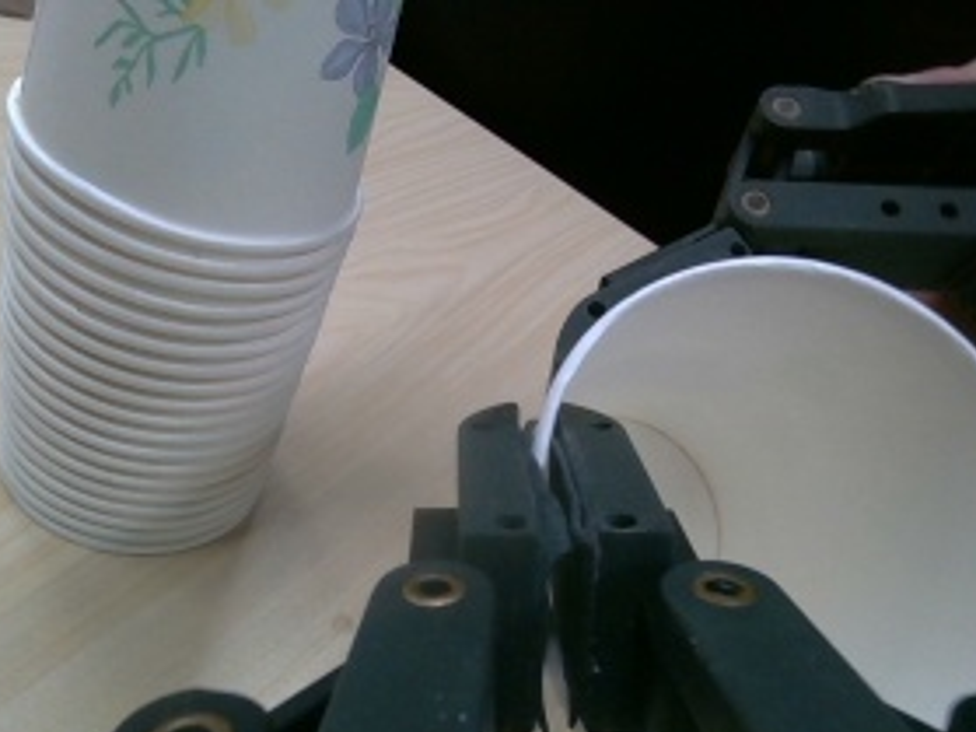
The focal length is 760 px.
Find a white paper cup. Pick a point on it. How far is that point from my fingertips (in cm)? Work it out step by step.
Where the fingertips would meet: at (526, 471), depth: about 11.4 cm
White paper cup: at (218, 134), depth: about 13.2 cm
Forward = object depth - fingertip depth = 13.2 - 11.4 = 1.8 cm
Right of the fingertips: about -5.2 cm
Down from the fingertips: about -5.7 cm
Straight-line distance = sqrt(forward^2 + right^2 + down^2) = sqrt(1.8^2 + (-5.2)^2 + (-5.7)^2) = 7.9 cm
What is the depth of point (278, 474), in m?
0.243
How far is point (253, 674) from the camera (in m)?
0.193
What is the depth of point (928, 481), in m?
0.118
